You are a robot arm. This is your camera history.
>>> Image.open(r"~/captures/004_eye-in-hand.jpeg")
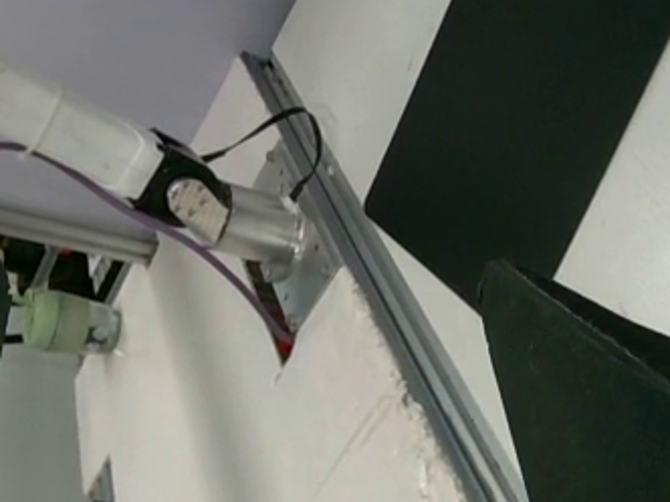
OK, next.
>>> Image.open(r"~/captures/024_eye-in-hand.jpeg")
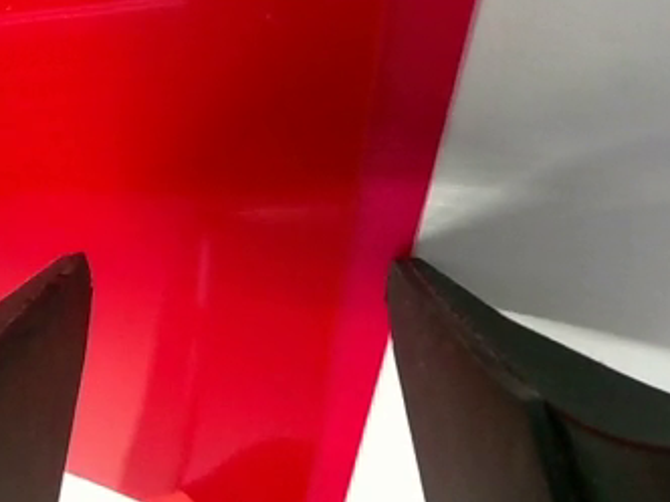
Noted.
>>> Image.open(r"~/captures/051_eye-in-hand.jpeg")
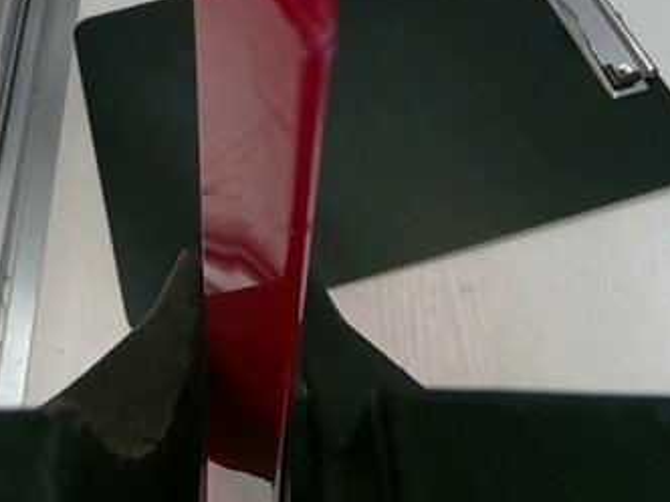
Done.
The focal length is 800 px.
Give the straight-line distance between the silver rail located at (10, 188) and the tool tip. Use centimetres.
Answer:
30.8 centimeters.
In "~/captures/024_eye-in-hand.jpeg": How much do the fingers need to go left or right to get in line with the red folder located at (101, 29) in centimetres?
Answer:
Maybe 2.5 centimeters left.
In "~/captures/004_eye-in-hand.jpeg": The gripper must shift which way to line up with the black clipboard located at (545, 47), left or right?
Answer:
My answer: right.
